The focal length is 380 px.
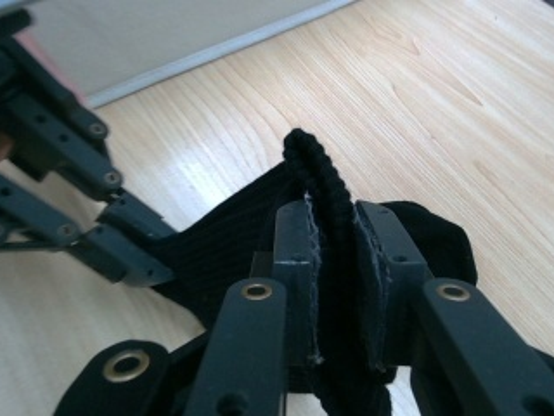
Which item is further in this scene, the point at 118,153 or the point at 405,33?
the point at 405,33

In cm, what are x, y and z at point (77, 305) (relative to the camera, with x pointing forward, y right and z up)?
(20.7, -10.7, -5.2)

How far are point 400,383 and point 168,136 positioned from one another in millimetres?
213

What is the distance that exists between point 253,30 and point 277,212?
25.6cm

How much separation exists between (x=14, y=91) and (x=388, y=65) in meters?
0.269

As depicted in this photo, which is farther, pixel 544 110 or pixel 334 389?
pixel 544 110

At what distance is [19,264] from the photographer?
0.710 ft

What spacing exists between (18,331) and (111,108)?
0.509 feet

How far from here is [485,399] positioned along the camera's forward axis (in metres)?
0.046

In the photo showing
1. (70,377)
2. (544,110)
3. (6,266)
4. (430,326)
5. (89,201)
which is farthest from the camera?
(544,110)

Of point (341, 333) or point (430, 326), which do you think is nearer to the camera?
point (430, 326)

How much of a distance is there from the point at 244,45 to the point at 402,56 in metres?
0.137

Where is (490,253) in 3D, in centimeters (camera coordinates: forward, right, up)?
(23.4, 13.8, -3.0)

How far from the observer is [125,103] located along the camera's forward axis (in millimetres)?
278

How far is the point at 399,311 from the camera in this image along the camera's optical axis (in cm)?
7.5

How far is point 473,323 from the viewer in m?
0.059

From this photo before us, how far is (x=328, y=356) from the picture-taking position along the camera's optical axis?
0.089 m

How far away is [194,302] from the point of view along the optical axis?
178 mm

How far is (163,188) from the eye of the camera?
0.804 ft

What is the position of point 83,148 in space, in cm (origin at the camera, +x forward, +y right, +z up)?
(16.2, -8.1, 2.5)

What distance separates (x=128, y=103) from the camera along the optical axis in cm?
27.8

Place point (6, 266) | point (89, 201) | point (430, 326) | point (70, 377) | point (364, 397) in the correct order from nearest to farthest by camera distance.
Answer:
point (430, 326) → point (364, 397) → point (70, 377) → point (6, 266) → point (89, 201)
